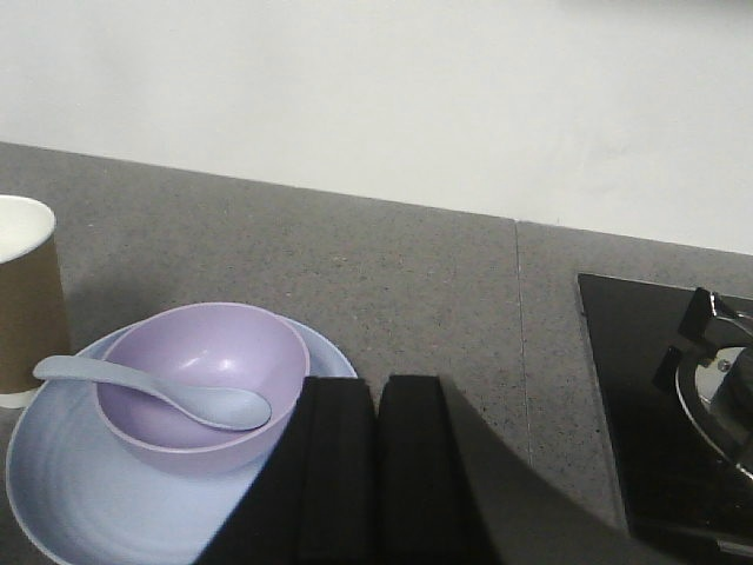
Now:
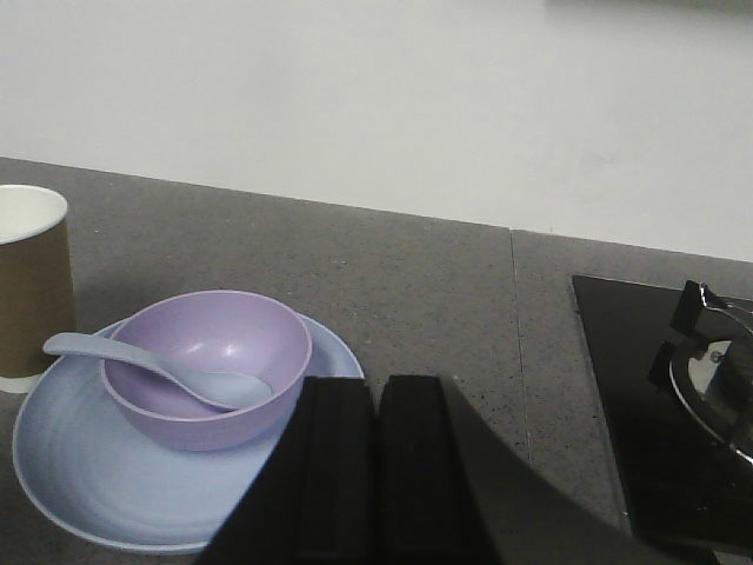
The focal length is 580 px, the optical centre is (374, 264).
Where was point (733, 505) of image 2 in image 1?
[736, 529]
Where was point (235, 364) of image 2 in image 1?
[233, 378]
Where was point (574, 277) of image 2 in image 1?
[580, 275]
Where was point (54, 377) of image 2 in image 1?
[47, 395]
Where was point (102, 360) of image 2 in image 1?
[94, 383]
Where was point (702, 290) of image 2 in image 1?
[713, 297]
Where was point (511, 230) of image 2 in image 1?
[516, 221]
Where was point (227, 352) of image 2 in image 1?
[224, 365]
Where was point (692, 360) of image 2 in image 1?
[699, 367]
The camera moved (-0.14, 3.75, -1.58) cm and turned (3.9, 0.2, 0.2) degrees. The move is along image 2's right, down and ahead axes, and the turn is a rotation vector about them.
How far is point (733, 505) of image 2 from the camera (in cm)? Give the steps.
In image 1: (736, 529)
Lens distortion: small
With the camera's turn undone = (736, 529) rotated by (-3.9, -0.2, -0.2) degrees = (747, 576)
Shift in y = 576 - 505 = 71 px
Pixels from centre = 576 - 264 = 312 px
Depth = (focal length * move down - pixels from centre * move ahead) / shift = (580 * 3.75 - 312 * (-1.58)) / 71 = (2175 - (-492.96)) / 71 = 2667.96 / 71 = 37.6 cm
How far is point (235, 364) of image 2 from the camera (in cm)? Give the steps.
In image 1: (233, 378)
Lens distortion: small
With the camera's turn undone = (233, 378) rotated by (-3.9, -0.2, -0.2) degrees = (229, 420)
Shift in y = 420 - 364 = 56 px
Pixels from centre = 420 - 264 = 156 px
Depth = (focal length * move down - pixels from centre * move ahead) / shift = (580 * 3.75 - 156 * (-1.58)) / 56 = (2175 - (-246.48)) / 56 = 2421.48 / 56 = 43.2 cm
